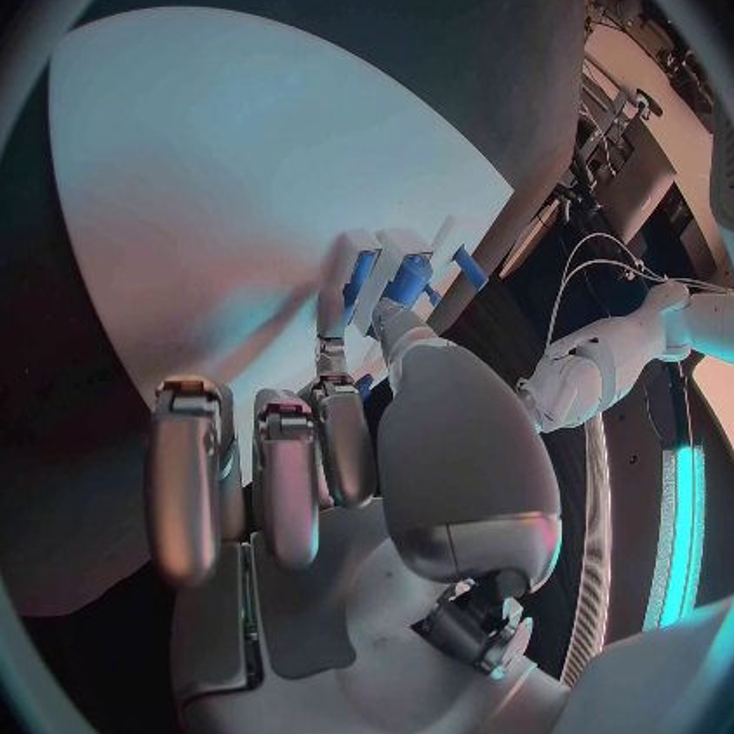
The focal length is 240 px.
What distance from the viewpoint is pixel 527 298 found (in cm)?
221.1

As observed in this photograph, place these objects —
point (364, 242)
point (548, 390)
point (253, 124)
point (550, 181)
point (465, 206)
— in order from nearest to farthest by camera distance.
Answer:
point (253, 124) → point (364, 242) → point (465, 206) → point (548, 390) → point (550, 181)

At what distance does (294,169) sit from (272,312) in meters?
0.062

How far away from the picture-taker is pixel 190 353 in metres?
0.090

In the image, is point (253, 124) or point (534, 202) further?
point (534, 202)

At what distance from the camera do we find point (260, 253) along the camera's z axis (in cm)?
8.6

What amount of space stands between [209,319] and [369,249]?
81 millimetres

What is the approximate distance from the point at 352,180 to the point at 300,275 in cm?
4.5

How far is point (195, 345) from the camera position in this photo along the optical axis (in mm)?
90

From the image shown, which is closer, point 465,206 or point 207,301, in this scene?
point 207,301

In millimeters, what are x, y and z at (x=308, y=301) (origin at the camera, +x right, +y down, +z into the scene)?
(-34, -31, 134)

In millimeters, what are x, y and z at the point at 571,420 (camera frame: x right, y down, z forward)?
(286, 60, 250)

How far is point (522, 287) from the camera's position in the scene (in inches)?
87.18

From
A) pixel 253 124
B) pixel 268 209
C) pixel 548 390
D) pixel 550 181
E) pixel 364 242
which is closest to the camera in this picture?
pixel 253 124

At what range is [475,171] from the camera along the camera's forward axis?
150 mm

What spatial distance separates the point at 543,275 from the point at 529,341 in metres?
0.670

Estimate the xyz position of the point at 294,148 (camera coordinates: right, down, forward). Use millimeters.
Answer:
(-25, -60, 64)

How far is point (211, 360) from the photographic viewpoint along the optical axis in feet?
0.342

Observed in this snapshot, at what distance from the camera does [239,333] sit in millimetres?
108

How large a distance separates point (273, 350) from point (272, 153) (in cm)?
9.8

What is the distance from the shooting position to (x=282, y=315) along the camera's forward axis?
0.408 ft

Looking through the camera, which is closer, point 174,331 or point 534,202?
point 174,331

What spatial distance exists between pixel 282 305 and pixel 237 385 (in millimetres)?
55
